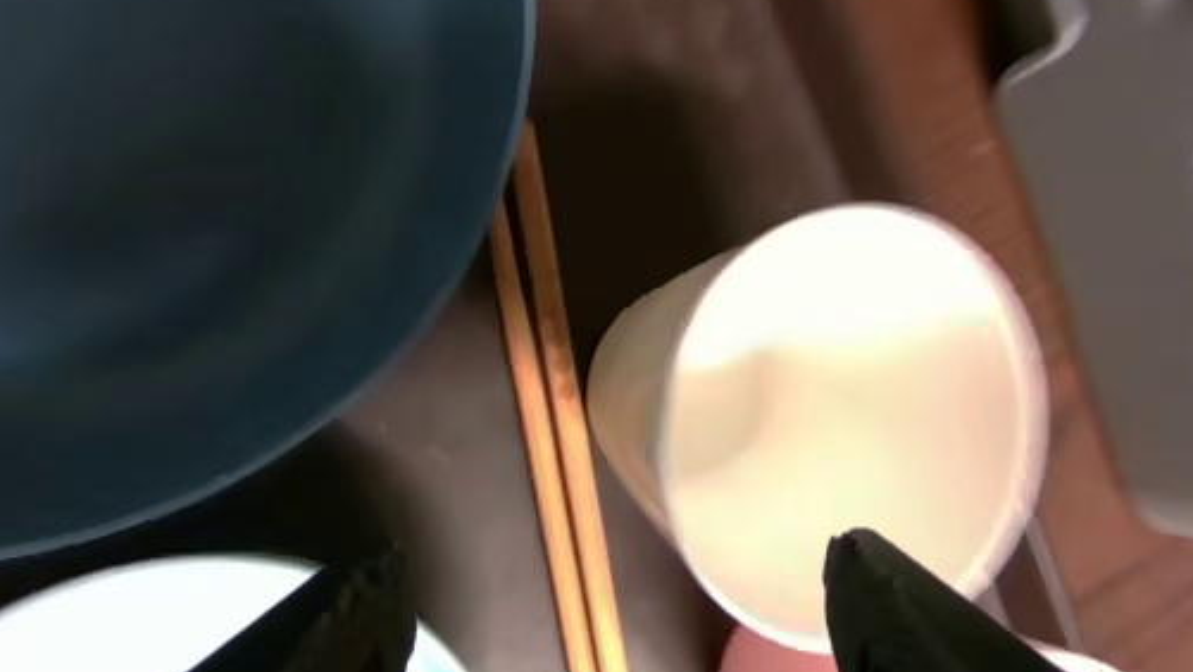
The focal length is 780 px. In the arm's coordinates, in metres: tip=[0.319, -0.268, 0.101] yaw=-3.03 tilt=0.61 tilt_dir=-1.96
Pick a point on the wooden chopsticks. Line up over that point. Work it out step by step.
Wooden chopsticks: pixel (560, 418)
Going straight down, the gripper lands at: (477, 460)
Offset right in the image ≈ 0.020 m
Offset up in the image ≈ 0.010 m
Image right, in the arm's axes = (cos(yaw), sin(yaw)) = (cos(-3.03), sin(-3.03)) = (-0.994, -0.111)
Image up, in the arm's axes = (-sin(yaw), cos(yaw)) = (0.111, -0.994)
Move = offset right × image right + offset up × image up = 0.020 × (-0.994, -0.111) + 0.010 × (0.111, -0.994) = (-0.019, -0.012) m
Goal = tip + move = (0.319, -0.268) + (-0.019, -0.012) = (0.300, -0.280) m
Length of the move = √((-0.019)² + (-0.012)²) = 0.022 m
Already lined up (within 0.02 m)? 0.022 ≥ 0.02, so no
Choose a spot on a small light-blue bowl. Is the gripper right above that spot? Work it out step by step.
Small light-blue bowl: pixel (108, 656)
Going straight down, the gripper lands at: (477, 460)
Offset right in the image ≈ -0.076 m
Offset up in the image ≈ -0.035 m
Image right, in the arm's axes = (cos(yaw), sin(yaw)) = (cos(-3.03), sin(-3.03)) = (-0.994, -0.111)
Image up, in the arm's axes = (-sin(yaw), cos(yaw)) = (0.111, -0.994)
Move = offset right × image right + offset up × image up = -0.076 × (-0.994, -0.111) + (-0.035) × (0.111, -0.994) = (0.072, 0.043) m
Goal = tip + move = (0.319, -0.268) + (0.072, 0.043) = (0.391, -0.225) m
Length of the move = √(0.072² + 0.043²) = 0.084 m
Lined up (within 0.02 m)? 0.084 ≥ 0.02, so no
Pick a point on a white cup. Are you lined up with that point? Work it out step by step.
White cup: pixel (846, 406)
Going straight down, the gripper lands at: (477, 460)
Offset right in the image ≈ 0.079 m
Offset up in the image ≈ 0.015 m
Image right, in the arm's axes = (cos(yaw), sin(yaw)) = (cos(-3.03), sin(-3.03)) = (-0.994, -0.111)
Image up, in the arm's axes = (-sin(yaw), cos(yaw)) = (0.111, -0.994)
Move = offset right × image right + offset up × image up = 0.079 × (-0.994, -0.111) + 0.015 × (0.111, -0.994) = (-0.077, -0.024) m
Goal = tip + move = (0.319, -0.268) + (-0.077, -0.024) = (0.242, -0.292) m
Length of the move = √((-0.077)² + (-0.024)²) = 0.081 m
Lined up (within 0.02 m)? 0.081 ≥ 0.02, so no
